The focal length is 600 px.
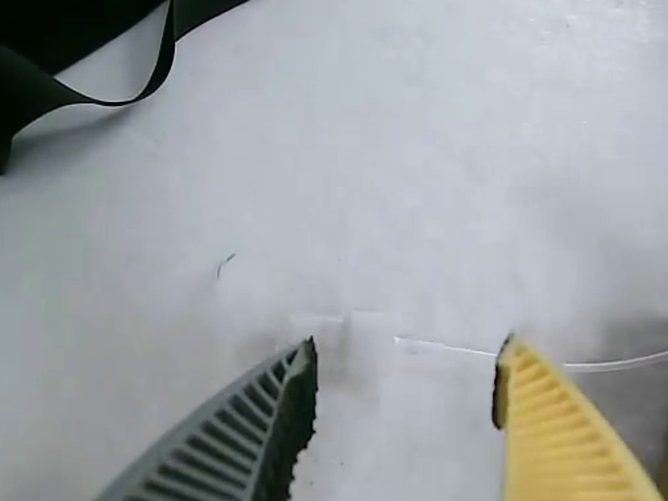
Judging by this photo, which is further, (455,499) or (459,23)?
(459,23)

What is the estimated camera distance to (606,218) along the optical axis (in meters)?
0.255

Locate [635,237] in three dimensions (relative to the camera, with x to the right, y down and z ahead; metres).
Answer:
(0.128, -0.005, 0.252)

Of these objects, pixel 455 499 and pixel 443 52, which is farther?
pixel 443 52

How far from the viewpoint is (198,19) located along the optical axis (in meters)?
0.294

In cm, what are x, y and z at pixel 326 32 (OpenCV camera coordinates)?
(-0.4, -11.0, 29.8)

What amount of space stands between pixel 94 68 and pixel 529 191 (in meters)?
0.207

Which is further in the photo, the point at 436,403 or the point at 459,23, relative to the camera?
the point at 459,23

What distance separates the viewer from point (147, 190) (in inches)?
9.80

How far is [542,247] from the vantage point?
245 millimetres

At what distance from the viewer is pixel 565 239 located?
0.248m

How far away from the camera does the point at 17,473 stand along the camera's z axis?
197 millimetres

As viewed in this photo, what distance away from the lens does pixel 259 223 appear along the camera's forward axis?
244mm

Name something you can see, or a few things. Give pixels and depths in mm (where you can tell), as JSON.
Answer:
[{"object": "thin clear tube", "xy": [598, 366]}, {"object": "black strap", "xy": [96, 31], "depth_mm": 293}]

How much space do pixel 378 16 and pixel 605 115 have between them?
0.403ft

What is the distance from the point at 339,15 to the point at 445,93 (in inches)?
2.80

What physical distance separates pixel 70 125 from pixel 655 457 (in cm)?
26.3

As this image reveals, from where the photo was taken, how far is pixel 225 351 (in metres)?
0.220
